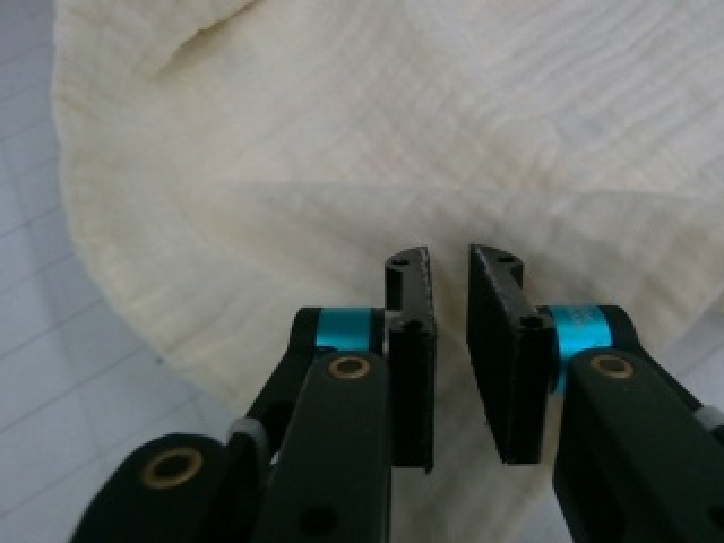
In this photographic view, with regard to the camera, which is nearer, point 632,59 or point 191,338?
point 191,338

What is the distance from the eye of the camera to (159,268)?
0.401 ft

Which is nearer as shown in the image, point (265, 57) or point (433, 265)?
point (433, 265)

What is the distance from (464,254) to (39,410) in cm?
11.1

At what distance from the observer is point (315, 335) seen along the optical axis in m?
0.083

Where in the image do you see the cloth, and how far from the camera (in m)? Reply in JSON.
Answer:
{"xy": [553, 136], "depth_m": 0.140}

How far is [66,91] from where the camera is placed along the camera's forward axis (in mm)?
166

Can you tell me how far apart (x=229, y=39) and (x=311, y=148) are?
5.9cm

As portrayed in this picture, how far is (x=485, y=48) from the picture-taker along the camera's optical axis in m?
0.160

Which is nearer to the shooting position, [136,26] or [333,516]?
[333,516]

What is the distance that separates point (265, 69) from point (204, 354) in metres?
0.107

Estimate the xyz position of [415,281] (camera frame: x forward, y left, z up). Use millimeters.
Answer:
(86, -10, -2)

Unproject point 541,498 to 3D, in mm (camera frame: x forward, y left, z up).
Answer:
(95, -36, -45)

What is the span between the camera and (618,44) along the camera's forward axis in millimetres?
153

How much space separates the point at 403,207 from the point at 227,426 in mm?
62

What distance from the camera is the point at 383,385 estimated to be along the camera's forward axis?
6.6 cm

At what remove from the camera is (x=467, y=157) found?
0.141 metres

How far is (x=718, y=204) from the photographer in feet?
0.366
